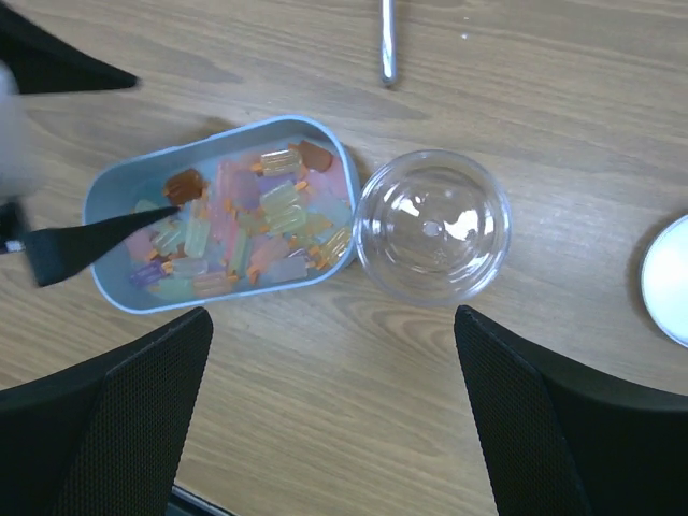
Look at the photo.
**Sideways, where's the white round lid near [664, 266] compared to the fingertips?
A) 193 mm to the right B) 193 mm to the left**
A

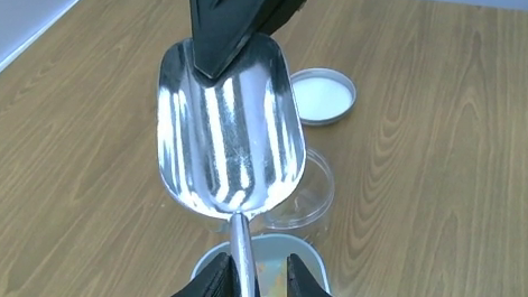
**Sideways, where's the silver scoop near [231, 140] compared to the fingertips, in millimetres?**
13 mm to the left

